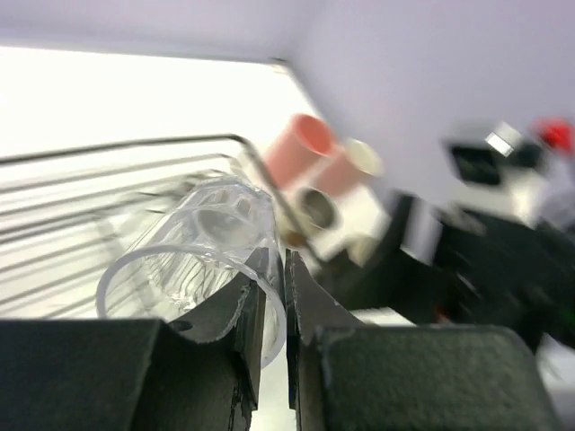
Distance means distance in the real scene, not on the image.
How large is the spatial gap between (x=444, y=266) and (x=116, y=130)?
0.478 metres

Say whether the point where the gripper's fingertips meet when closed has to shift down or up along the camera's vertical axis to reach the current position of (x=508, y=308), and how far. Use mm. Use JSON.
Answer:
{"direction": "down", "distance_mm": 31}

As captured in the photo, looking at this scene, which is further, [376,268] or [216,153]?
[216,153]

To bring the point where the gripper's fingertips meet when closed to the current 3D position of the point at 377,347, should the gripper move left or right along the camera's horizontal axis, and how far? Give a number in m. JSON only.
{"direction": "right", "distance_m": 0.016}

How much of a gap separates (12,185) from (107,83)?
0.233 m

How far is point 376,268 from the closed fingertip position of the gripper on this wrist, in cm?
14.5

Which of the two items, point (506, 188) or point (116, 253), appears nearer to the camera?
point (506, 188)

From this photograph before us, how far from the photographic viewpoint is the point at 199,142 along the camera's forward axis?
23.38 inches

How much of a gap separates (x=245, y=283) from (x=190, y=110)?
0.572m

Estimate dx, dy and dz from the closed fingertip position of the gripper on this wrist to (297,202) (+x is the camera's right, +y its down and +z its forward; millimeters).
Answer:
(15, -49, 398)

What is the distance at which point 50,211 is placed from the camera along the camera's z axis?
0.405 m

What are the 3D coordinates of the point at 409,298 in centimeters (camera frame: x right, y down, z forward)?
(9.4, 6.5, 28.4)

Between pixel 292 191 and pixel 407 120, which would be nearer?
pixel 292 191

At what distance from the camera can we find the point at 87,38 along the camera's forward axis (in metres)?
0.562

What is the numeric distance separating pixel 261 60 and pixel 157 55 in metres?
0.292

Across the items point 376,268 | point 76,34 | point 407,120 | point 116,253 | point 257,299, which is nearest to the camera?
point 257,299

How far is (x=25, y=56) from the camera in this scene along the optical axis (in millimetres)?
487

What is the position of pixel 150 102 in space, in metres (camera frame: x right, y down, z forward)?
(-0.236, -0.191, 0.575)

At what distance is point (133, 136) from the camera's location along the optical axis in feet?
1.719

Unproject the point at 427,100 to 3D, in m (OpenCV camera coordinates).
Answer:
(0.287, -0.253, 0.744)

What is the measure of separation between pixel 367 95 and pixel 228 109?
0.344 metres

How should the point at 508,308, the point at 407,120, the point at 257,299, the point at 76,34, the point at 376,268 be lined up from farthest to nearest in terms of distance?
1. the point at 407,120
2. the point at 76,34
3. the point at 376,268
4. the point at 508,308
5. the point at 257,299

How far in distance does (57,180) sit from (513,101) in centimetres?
75.7

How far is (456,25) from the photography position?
0.675 meters

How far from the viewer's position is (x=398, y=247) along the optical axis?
28.0cm

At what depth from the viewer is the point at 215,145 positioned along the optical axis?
61.3cm

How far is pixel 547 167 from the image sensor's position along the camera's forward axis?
0.786 ft
